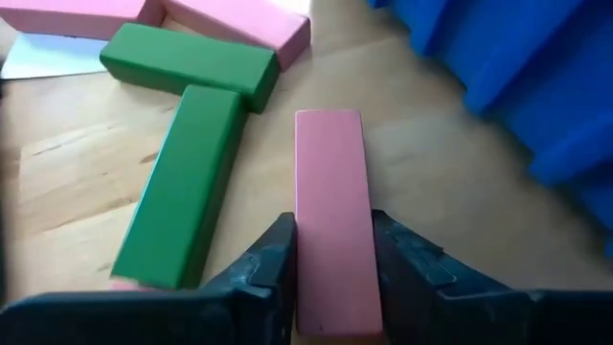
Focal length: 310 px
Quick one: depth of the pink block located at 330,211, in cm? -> Close to 9.7 centimetres.
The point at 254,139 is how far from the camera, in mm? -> Close to 118 millimetres.
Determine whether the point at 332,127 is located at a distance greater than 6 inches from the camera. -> No.
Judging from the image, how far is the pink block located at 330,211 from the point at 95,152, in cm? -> Roughly 9.6 centimetres in a straight line.
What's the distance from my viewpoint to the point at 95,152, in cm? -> 12.1 centimetres.
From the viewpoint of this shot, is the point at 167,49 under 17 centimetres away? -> Yes.
